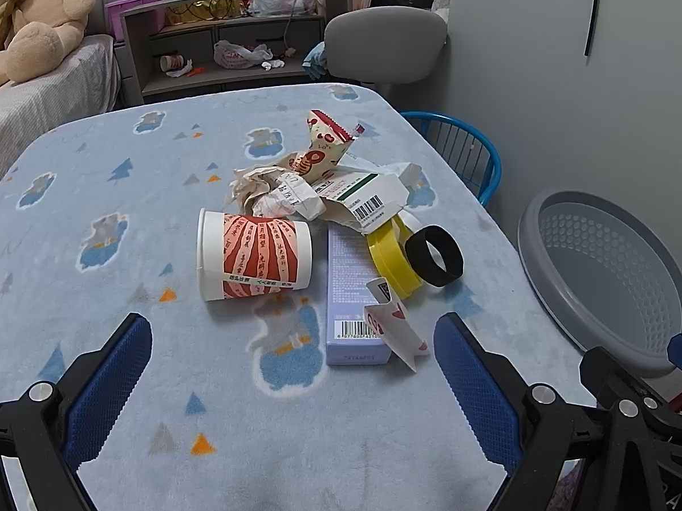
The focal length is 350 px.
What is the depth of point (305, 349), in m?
0.24
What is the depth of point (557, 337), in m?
0.22
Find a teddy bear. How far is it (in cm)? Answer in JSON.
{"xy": [41, 0], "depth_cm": 90.3}
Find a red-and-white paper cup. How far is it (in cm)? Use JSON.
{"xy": [244, 254], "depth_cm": 23.7}
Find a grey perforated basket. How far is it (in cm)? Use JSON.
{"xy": [587, 249], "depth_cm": 36.3}
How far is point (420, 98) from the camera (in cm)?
108.2
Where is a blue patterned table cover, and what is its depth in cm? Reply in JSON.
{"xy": [248, 458], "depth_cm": 18.0}
